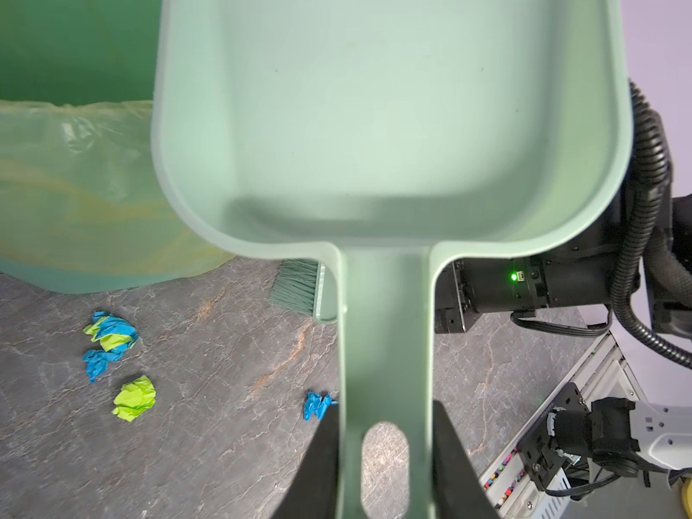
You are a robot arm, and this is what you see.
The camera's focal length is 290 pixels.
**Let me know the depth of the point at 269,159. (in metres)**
Around 0.120 m

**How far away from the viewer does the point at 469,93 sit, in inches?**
Around 4.2 in

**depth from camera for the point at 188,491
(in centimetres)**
Around 29.9 cm

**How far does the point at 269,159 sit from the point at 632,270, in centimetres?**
Around 20.2 cm

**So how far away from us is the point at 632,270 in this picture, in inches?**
Around 5.9 in

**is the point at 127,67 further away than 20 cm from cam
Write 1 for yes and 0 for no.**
1

